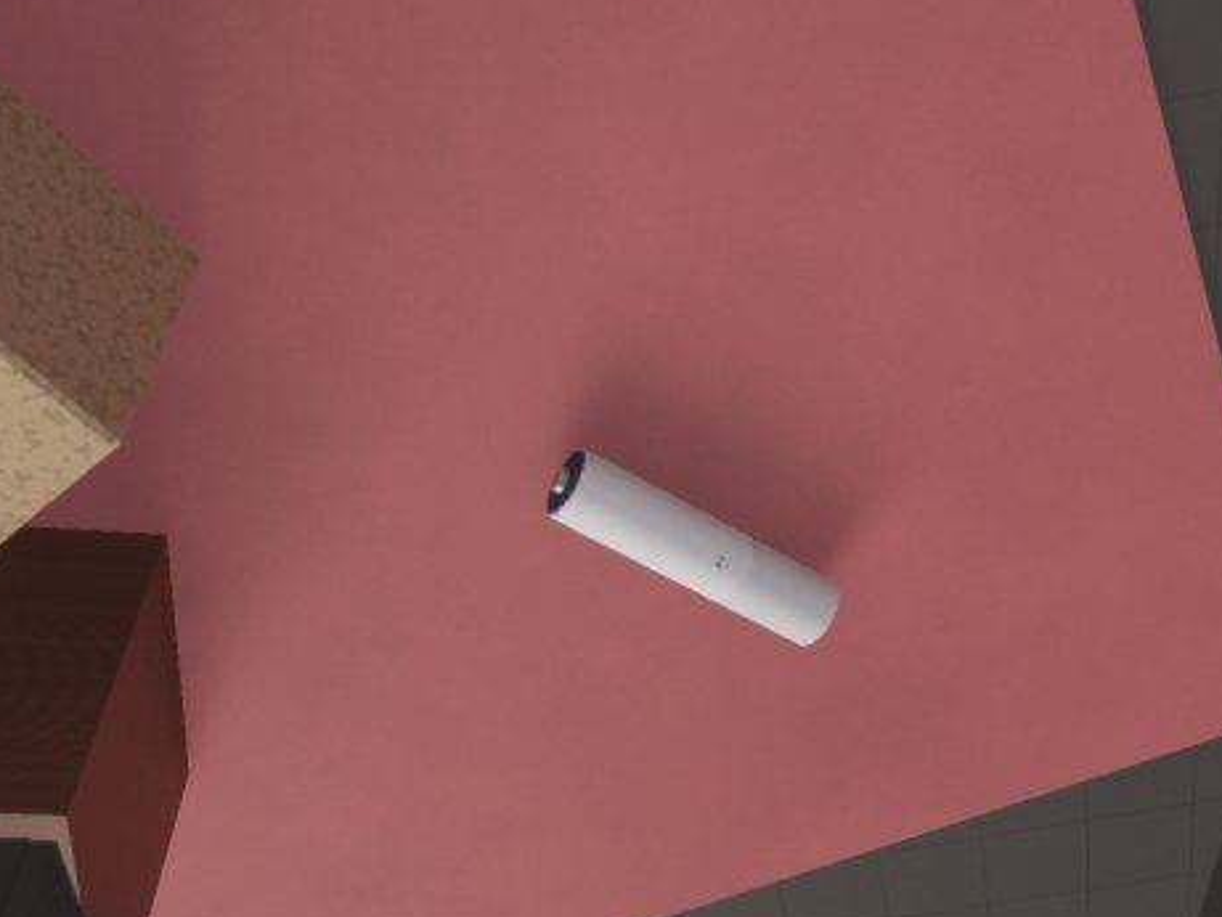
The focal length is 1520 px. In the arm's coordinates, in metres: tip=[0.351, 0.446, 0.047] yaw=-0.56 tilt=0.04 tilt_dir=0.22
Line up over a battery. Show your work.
Battery: at (690, 547)
Spot straight below the gripper: (611, 350)
Gap right in the image ~ 0.009 m
Gap up in the image ~ -0.026 m
Image right, in the arm's axes = (cos(yaw), sin(yaw)) = (cos(-0.56), sin(-0.56)) = (0.847, -0.531)
Image up, in the arm's axes = (-sin(yaw), cos(yaw)) = (0.531, 0.847)
Move = gap right * image right + gap up * image up = 0.009 * (0.847, -0.531) + (-0.026) * (0.531, 0.847) = (-0.006, -0.027) m
Target = tip + move = (0.351, 0.446) + (-0.006, -0.027) = (0.345, 0.419) m
Distance to move = sqrt((-0.006)**2 + (-0.027)**2) = 0.028 m
Lined up before the move (within 0.02 m)? 0.028 >= 0.02, so no
